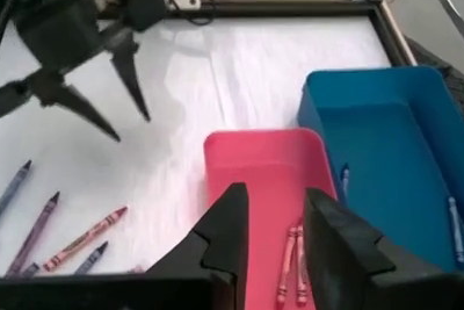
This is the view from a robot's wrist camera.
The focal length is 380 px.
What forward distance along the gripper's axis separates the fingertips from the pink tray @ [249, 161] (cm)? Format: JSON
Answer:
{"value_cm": 30.7}
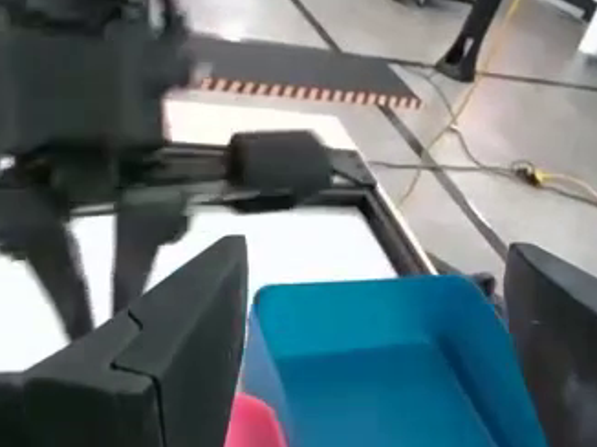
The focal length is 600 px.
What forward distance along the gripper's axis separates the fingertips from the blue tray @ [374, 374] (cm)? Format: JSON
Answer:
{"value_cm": 26.2}
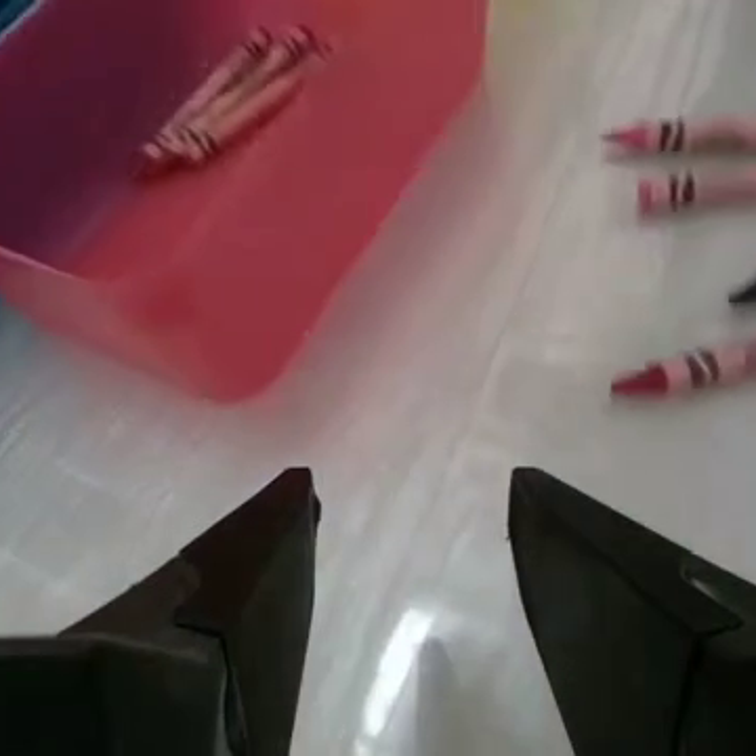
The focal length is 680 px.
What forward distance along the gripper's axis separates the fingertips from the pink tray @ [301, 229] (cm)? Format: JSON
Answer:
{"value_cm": 11.0}
